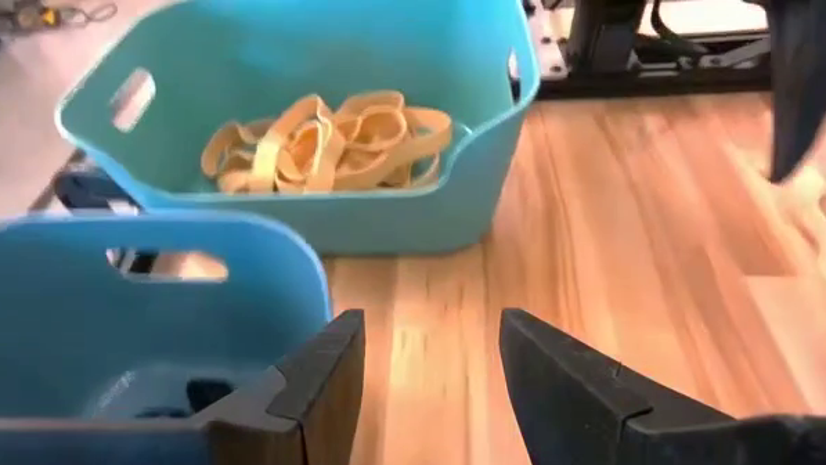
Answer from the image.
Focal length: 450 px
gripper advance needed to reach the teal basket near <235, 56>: 0.313 meters
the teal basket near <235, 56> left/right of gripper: Left
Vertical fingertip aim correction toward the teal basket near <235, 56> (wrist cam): Up
